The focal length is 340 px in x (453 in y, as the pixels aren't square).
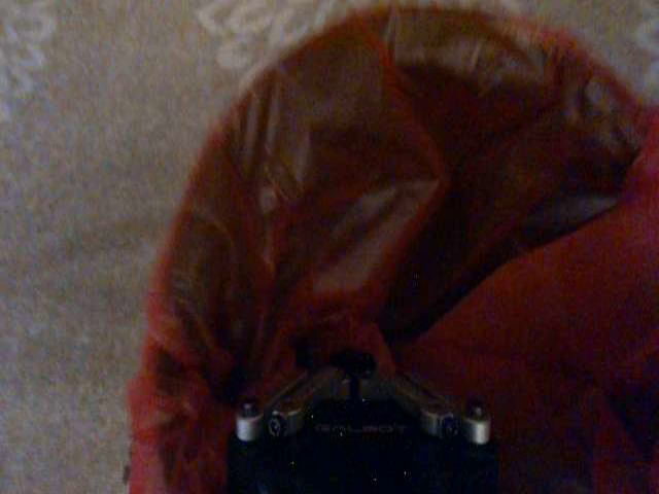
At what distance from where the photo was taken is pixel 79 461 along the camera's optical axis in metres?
0.341

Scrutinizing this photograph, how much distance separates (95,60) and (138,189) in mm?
142

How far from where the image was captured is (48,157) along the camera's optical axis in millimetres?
389

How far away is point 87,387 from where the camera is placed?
354 millimetres

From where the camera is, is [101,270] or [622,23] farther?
[622,23]

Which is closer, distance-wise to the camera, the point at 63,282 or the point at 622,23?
the point at 63,282

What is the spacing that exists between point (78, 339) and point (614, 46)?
716 mm

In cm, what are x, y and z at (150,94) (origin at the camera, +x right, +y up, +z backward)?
(-22.5, 14.5, -40.7)

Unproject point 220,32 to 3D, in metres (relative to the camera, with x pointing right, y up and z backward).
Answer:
(-0.145, 0.210, -0.425)

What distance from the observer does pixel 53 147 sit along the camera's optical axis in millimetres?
391

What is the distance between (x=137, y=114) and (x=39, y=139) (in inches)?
4.42

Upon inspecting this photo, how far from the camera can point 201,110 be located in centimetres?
40.8

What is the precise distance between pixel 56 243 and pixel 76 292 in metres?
0.051

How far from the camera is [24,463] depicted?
0.339m

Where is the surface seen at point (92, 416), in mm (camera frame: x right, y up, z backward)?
(-255, -129, -349)

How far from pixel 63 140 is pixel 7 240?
102 millimetres

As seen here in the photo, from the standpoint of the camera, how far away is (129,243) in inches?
14.93

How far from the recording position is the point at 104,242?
0.378 metres

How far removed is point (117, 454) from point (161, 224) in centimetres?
18.7

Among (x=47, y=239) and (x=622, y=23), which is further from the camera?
(x=622, y=23)

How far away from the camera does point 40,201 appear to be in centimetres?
38.1
